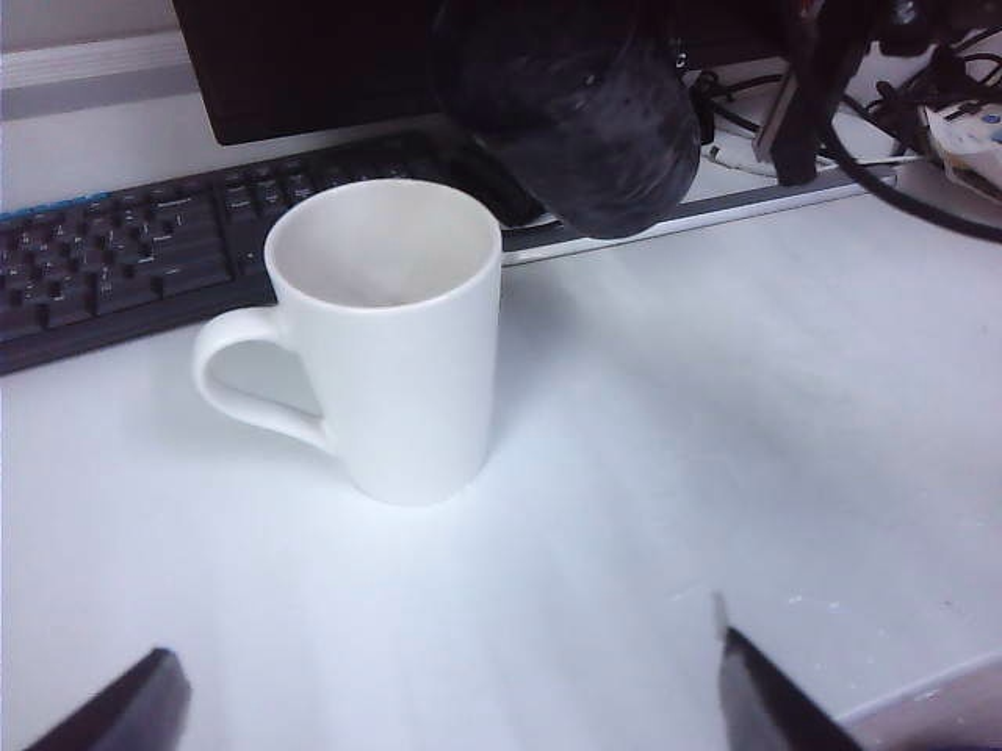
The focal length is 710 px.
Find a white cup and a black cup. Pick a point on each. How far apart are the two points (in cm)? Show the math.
White cup: at (392, 337), depth ≈ 24.2 cm
Black cup: at (572, 94), depth ≈ 22.9 cm
Offset across the image ≈ 9.8 cm
Depth offset = 24.2 - 22.9 = 1.3 cm
Distance = √(offset across the image² + depth offset²) = √(9.8² + 1.3²) = 9.9 cm
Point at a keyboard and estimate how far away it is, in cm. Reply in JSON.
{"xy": [126, 266], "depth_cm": 40.8}
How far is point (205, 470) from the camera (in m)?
0.34
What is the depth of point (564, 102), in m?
0.23
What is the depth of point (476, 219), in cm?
27.7
